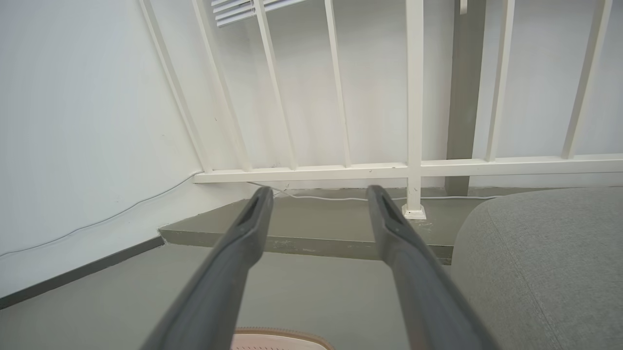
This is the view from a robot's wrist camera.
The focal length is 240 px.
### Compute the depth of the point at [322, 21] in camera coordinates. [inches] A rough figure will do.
33 inches

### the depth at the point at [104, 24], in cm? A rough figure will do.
72 centimetres

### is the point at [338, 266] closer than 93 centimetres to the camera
Yes

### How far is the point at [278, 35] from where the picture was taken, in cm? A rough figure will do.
89 centimetres

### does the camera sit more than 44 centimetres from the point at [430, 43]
Yes

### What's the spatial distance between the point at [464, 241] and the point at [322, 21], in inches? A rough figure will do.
32 inches

